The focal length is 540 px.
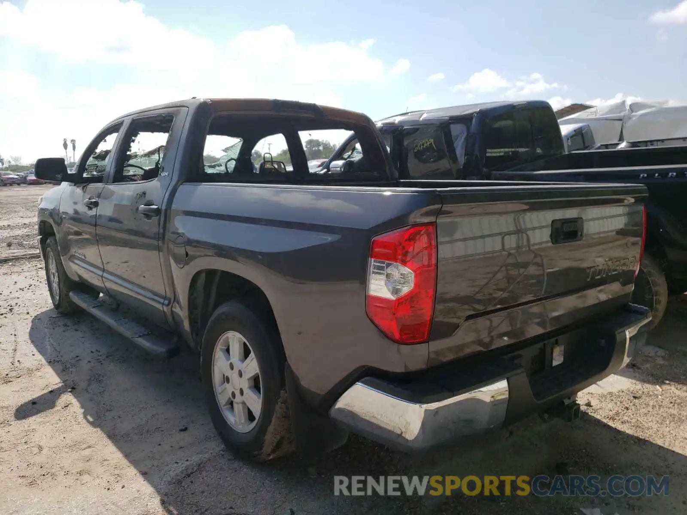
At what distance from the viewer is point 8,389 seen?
393 centimetres

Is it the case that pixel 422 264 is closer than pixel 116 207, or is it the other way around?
pixel 422 264

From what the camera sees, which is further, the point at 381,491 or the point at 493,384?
the point at 381,491

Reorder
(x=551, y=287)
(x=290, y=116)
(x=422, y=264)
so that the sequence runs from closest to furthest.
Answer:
(x=422, y=264) → (x=551, y=287) → (x=290, y=116)

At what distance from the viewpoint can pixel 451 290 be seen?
1934 mm

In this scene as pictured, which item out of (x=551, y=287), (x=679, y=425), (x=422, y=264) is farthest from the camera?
(x=679, y=425)

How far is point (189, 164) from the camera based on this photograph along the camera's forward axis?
3254 mm

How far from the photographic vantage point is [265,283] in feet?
7.82

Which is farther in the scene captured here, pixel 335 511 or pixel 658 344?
pixel 658 344

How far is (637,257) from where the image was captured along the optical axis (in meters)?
2.80

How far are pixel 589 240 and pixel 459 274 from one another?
868mm

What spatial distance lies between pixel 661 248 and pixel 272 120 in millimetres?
3049

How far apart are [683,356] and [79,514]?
165 inches

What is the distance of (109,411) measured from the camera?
3516mm

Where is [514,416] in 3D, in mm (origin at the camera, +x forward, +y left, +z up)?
(2105, -670, -624)

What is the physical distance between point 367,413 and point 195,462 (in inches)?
53.9

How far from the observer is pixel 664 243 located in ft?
13.1

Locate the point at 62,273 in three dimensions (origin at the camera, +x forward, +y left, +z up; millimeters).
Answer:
(5367, 2800, -156)

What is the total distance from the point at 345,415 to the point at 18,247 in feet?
33.7

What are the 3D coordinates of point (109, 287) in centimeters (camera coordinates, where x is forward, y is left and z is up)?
(420, 183, -23)

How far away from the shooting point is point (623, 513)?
240 cm

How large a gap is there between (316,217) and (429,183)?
1.88m

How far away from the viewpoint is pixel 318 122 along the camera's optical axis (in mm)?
3939
